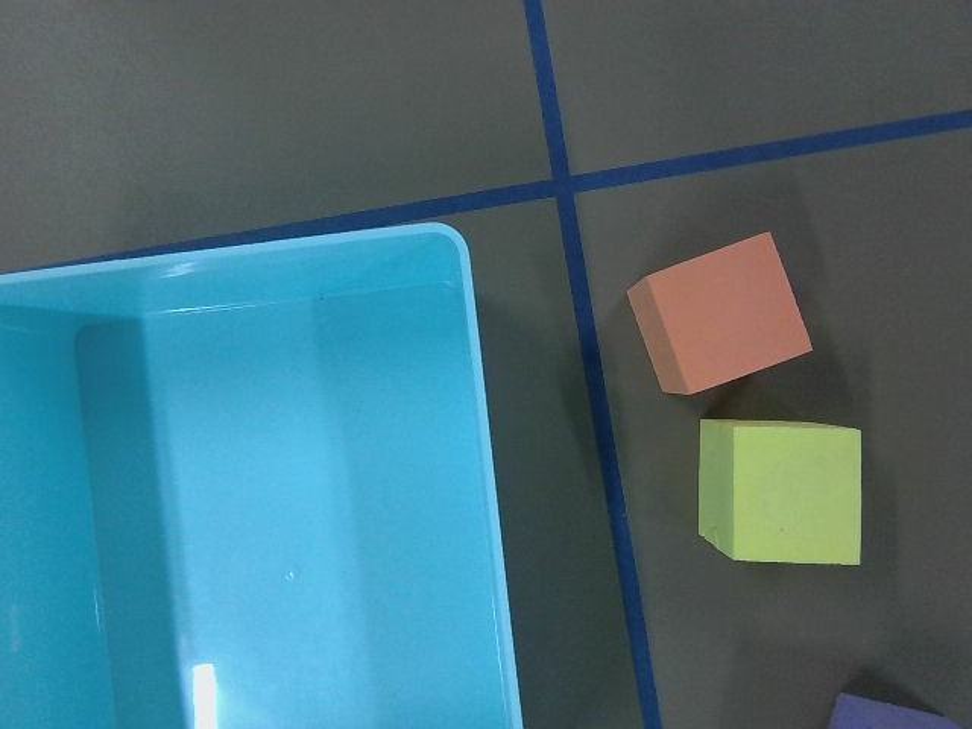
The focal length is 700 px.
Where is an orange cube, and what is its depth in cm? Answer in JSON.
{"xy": [720, 310], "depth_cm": 33.5}
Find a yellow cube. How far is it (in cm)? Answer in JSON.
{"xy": [782, 489], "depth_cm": 33.3}
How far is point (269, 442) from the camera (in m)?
0.392
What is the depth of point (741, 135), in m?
0.391
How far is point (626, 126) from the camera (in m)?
0.393
